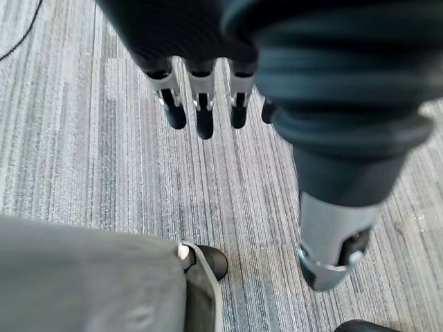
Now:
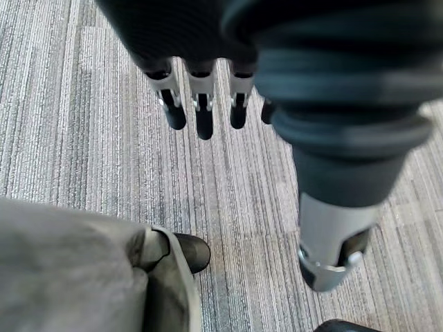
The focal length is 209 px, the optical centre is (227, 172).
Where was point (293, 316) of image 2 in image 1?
[312, 324]
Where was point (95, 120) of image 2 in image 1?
[121, 144]
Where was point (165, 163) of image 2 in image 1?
[183, 179]
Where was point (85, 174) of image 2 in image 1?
[114, 193]
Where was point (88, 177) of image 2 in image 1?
[117, 196]
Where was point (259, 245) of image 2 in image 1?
[275, 255]
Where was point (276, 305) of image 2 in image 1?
[294, 313]
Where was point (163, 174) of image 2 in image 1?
[181, 190]
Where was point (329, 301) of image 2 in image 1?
[348, 309]
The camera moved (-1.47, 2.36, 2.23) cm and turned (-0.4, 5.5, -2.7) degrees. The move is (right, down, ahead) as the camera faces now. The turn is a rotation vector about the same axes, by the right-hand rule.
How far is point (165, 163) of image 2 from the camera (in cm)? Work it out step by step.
Same point in image 1: (183, 179)
Lens distortion: small
Without the rotation = (183, 179) rotated by (0.4, -5.5, 2.7) degrees = (161, 175)
Shift in y = 175 - 163 = 12 px
Pixels from centre = 175 - 172 = 3 px
Depth = (focal length · move down - pixels from centre · move ahead) / shift = (209 · 2.36 - 3 · 2.23) / 12 = (493.24 - 6.69) / 12 = 486.55 / 12 = 40.5 cm
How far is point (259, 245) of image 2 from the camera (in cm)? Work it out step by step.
Same point in image 1: (275, 255)
Lens distortion: small
Without the rotation = (275, 255) rotated by (0.4, -5.5, 2.7) degrees = (250, 254)
Shift in x = 250 - 259 = -9 px, too small to triangulate
Depth by eye ≈ 40.0 cm
